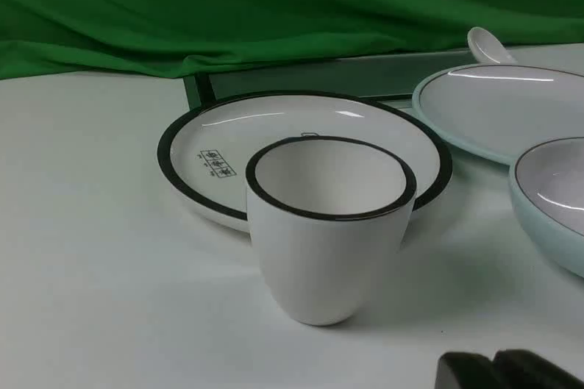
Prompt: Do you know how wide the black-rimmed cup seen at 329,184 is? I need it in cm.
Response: About 6.8 cm.

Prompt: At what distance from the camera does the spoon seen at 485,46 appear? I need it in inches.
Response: 23.2 in.

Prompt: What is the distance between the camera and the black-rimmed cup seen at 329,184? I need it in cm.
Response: Approximately 33.5 cm.

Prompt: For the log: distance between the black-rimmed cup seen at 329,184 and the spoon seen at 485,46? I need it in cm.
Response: The distance is about 33.8 cm.

